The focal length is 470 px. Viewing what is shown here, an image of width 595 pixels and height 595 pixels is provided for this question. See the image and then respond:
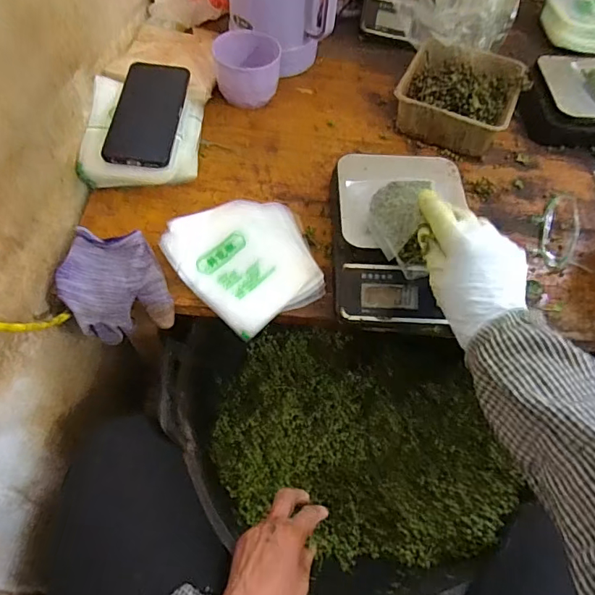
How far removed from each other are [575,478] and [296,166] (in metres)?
0.47

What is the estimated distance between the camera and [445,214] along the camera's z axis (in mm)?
402

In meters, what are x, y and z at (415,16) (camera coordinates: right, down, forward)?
(0.184, -0.437, 0.733)

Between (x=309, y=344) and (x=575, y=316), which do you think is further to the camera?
(x=309, y=344)

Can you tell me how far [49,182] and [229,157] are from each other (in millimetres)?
223

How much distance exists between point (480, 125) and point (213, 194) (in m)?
0.36

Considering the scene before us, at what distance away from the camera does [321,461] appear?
0.63m

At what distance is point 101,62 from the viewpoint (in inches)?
24.17

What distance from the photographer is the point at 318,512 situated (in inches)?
18.67

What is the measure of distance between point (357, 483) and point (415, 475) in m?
0.08

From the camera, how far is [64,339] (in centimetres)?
55.2

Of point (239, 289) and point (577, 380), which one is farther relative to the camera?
point (239, 289)

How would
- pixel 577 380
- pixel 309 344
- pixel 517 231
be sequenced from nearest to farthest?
pixel 577 380 → pixel 517 231 → pixel 309 344

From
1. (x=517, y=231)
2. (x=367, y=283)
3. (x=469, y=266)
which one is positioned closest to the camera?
(x=469, y=266)

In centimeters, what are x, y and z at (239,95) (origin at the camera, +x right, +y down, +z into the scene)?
(-8.2, -28.7, 67.0)

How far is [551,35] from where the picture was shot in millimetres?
830

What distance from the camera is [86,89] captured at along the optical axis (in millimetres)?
577

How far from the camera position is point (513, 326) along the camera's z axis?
1.137 ft

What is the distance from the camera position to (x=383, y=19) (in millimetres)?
777

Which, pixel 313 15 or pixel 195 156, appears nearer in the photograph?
pixel 195 156

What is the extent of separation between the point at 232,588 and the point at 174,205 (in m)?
0.41

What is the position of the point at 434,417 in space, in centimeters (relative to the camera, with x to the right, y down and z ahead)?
(19.1, 16.7, 65.9)

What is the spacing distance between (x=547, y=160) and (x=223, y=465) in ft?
1.97
